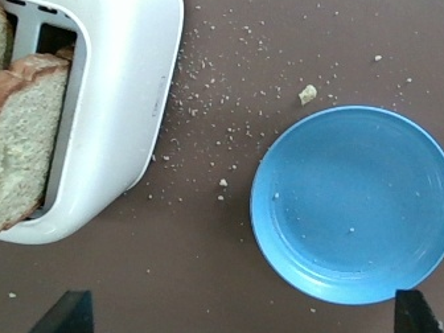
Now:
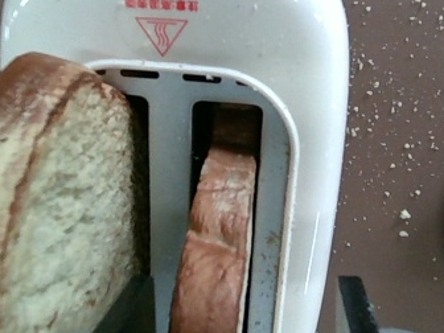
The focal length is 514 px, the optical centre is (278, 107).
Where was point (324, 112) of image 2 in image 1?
[107, 40]
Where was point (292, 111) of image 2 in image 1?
[89, 33]
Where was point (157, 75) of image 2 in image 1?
[25, 4]
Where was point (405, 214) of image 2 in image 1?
[223, 182]
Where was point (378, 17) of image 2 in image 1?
[218, 34]
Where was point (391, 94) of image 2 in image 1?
[222, 90]
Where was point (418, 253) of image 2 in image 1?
[230, 216]
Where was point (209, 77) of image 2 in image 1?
[50, 9]
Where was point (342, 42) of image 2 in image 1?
[126, 6]
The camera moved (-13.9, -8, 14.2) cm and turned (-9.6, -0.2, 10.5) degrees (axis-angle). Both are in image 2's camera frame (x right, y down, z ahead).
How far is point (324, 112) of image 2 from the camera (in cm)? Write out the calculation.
Same point in image 1: (107, 40)
Lens distortion: small
Without the rotation = (107, 40) rotated by (9.6, 0.2, -10.5) degrees = (86, -16)
Parallax in x = 86 - 324 = -238 px
Pixels from centre = 86 - 278 = -192 px
Depth = (focal length * move right - pixels from centre * move ahead) / parallax = (514 * (-13.9) - (-192) * 14.2) / (-238) = (-7144.6 - (-2726.4)) / (-238) = -4418.2 / (-238) = 18.6 cm
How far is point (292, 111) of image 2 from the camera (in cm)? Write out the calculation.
Same point in image 1: (89, 33)
Lens distortion: small
Without the rotation = (89, 33) rotated by (9.6, 0.2, -10.5) degrees = (66, -20)
Parallax in x = 66 - 292 = -226 px
Pixels from centre = 66 - 278 = -212 px
Depth = (focal length * move right - pixels from centre * move ahead) / parallax = (514 * (-13.9) - (-212) * 14.2) / (-226) = (-7144.6 - (-3010.4)) / (-226) = -4134.2 / (-226) = 18.3 cm
